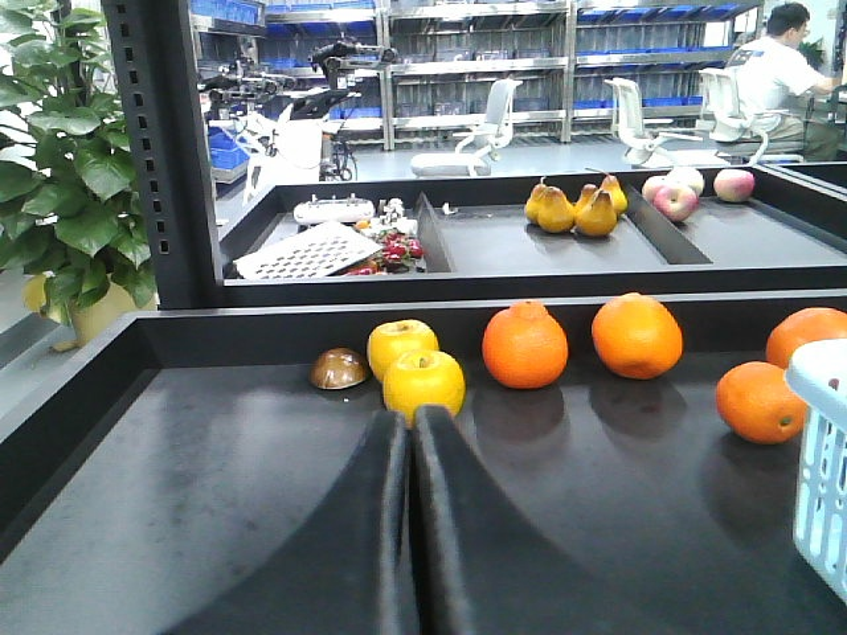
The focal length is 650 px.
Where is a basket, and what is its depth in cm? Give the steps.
Location: (815, 376)
Opposite edges: (816, 341), (816, 569)
Size in pixels = 569 - 341 = 228 px
Real size ≈ 16.1 cm
Distance = focal length * real size / size in pixels = 650 * 16.1 / 228 = 45.9 cm
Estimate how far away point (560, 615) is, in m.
0.06
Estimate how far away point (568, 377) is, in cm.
79.0
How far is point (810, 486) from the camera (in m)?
0.46
